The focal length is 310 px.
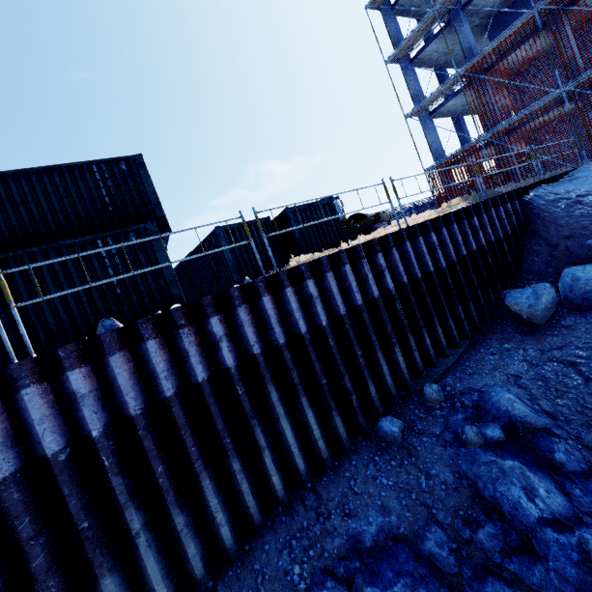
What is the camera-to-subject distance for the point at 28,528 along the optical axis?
147 inches

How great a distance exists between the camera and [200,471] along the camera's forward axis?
4699 mm

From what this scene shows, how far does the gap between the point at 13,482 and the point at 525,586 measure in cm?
642

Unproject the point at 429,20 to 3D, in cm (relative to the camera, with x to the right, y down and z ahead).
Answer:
(821, -1697, 1895)

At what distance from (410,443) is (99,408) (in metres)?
5.16

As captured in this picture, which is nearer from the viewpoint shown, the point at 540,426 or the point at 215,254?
the point at 540,426

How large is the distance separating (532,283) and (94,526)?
11017mm

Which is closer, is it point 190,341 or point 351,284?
point 190,341

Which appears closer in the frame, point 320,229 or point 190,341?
point 190,341

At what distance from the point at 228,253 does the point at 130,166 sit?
4.00 metres

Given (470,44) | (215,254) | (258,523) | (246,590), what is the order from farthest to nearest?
(470,44), (215,254), (258,523), (246,590)

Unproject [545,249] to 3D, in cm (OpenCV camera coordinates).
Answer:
(746, -139, 928)

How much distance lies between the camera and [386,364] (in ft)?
22.3

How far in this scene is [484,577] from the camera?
4062mm

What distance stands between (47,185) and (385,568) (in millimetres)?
11429

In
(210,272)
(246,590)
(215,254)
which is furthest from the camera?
(210,272)

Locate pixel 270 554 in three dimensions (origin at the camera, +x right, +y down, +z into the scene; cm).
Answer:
(-38, 388, 466)

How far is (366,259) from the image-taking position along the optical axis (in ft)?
22.9

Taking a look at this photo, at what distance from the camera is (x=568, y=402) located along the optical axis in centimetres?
559

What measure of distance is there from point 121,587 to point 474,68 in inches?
970

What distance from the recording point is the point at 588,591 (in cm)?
368

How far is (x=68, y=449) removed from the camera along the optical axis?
4.08 meters

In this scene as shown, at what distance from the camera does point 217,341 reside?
5090 millimetres
